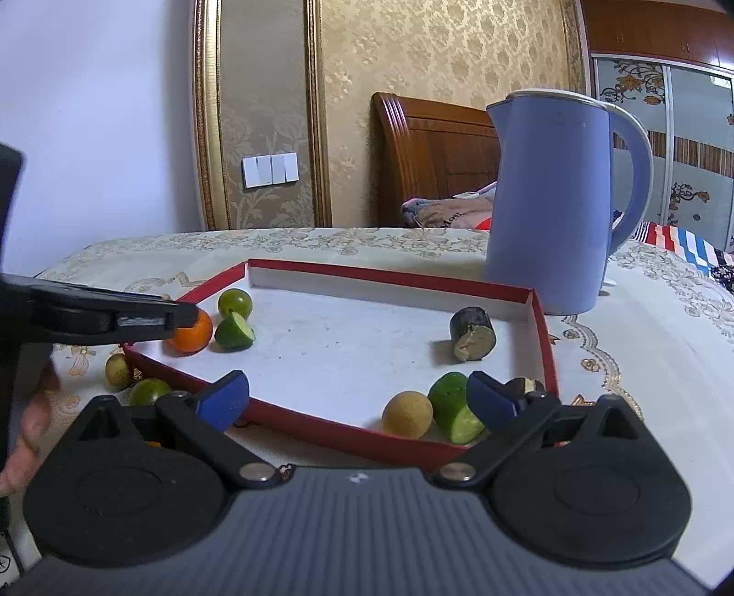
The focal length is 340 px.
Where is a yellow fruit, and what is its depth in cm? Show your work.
Pixel: (408, 412)
Edges: (384, 409), (432, 418)
Span in pixels = sqrt((432 - 384)^2 + (418 - 409)^2) = 49 px
True span ≈ 2.7 cm
Distance = focal length * true span / span in pixels = 340 * 2.7 / 49 = 18.7 cm
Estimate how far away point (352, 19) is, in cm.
94.7
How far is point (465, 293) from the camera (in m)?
0.313
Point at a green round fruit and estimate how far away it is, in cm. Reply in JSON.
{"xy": [118, 373], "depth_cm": 22.2}
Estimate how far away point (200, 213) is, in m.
0.925
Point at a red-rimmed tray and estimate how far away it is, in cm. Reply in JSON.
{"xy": [345, 338], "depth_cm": 29.4}
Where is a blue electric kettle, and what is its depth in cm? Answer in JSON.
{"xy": [554, 239], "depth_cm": 30.1}
